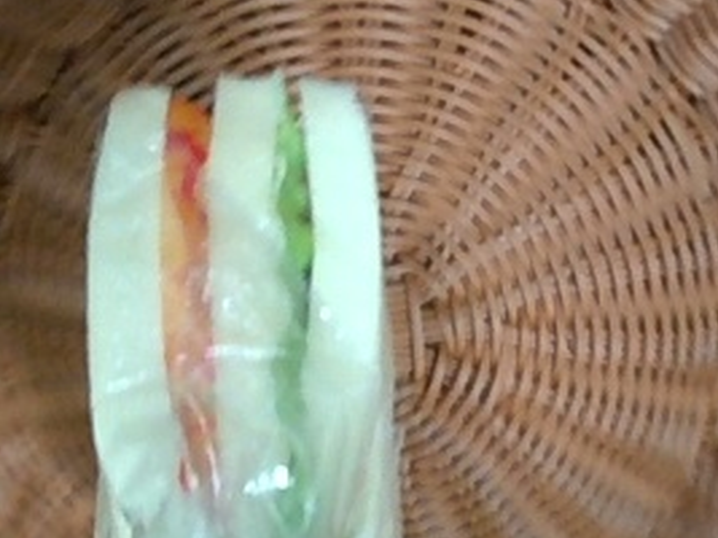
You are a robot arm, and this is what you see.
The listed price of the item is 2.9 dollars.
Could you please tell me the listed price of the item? The listed price of the item is 2.9 dollars.
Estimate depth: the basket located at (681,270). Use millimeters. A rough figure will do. The camera sees the basket located at (681,270) at a depth of 287 millimetres.
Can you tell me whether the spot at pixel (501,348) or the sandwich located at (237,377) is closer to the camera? Between the spot at pixel (501,348) and the sandwich located at (237,377), the one more in the foreground is the sandwich located at (237,377).
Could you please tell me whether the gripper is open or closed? I can't tell; no gripper is visible.
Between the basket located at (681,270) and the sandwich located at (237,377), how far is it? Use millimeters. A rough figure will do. The direct distance between the sandwich located at (237,377) and the basket located at (681,270) works out to 180 millimetres.
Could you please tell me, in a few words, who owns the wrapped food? I can't tell from the photo.
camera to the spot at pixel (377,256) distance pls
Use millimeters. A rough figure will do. From where the picture was taken, the spot at pixel (377,256) is about 150 millimetres away.
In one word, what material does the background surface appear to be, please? Wicker
